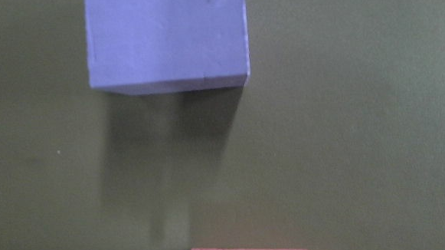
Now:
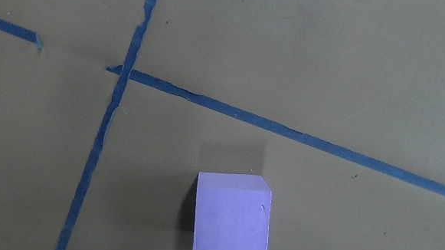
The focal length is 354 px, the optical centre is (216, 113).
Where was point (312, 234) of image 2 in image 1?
[347, 69]
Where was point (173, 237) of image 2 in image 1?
[99, 110]
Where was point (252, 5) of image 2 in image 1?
out of view
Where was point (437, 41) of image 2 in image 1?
out of view
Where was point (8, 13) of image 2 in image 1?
out of view
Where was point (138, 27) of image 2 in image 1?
out of view
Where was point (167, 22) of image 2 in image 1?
out of view
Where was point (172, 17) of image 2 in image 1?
out of view
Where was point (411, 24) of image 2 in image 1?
out of view
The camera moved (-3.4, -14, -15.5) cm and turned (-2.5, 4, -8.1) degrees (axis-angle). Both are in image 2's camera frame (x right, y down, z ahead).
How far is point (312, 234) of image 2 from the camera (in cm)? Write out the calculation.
Match in image 1: (347, 69)
Lens distortion: small
Without the rotation = (347, 69) rotated by (2.5, -4, 8.1) degrees = (326, 71)
Parallax in y = 71 - 234 = -163 px
Pixels from centre = 71 - 113 = -42 px
Depth = (focal length * move down - pixels from centre * move ahead) / parallax = (354 * (-14) - (-42) * (-15.5)) / (-163) = (-4956 - 651) / (-163) = -5607 / (-163) = 34.4 cm
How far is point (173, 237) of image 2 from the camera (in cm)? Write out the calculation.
Match in image 1: (99, 110)
Lens distortion: small
Without the rotation = (99, 110) rotated by (2.5, -4, 8.1) degrees = (73, 76)
Parallax in y = 76 - 237 = -161 px
Pixels from centre = 76 - 113 = -37 px
Depth = (focal length * move down - pixels from centre * move ahead) / parallax = (354 * (-14) - (-37) * (-15.5)) / (-161) = (-4956 - 573.5) / (-161) = -5529.5 / (-161) = 34.3 cm
